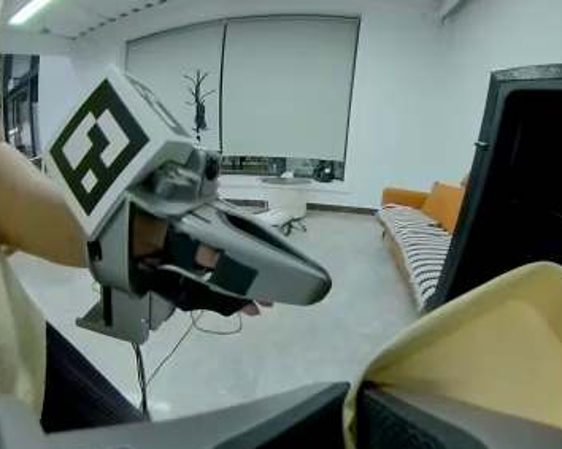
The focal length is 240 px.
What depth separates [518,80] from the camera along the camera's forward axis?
0.564 feet

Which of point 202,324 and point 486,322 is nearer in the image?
point 486,322

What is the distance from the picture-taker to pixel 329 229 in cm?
243.9

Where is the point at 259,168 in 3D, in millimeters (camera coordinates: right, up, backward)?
(-300, 751, -3318)

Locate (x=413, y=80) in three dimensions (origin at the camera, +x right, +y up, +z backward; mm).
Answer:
(1409, 1750, -2310)

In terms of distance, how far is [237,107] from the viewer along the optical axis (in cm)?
307.0

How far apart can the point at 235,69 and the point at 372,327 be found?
10.826 feet

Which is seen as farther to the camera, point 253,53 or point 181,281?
point 253,53

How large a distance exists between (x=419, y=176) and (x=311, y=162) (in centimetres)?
137.7

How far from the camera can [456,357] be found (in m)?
0.10

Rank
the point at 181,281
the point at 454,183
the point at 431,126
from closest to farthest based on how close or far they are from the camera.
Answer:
1. the point at 181,281
2. the point at 454,183
3. the point at 431,126

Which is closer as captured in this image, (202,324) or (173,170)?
(173,170)

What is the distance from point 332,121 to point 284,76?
2.653 feet

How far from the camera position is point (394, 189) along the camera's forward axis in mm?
2057

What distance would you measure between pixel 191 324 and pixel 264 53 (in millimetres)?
3071

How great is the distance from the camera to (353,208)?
2.98m

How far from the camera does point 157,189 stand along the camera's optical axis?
13.5cm

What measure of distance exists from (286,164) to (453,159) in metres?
2.01

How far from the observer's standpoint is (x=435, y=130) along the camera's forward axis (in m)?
2.36

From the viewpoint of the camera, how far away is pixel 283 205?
2.70 m

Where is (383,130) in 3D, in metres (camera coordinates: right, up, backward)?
(1.155, 1.156, -2.603)

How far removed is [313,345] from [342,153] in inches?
96.59

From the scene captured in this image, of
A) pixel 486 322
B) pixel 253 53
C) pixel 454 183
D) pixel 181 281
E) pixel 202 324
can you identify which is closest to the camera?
pixel 486 322
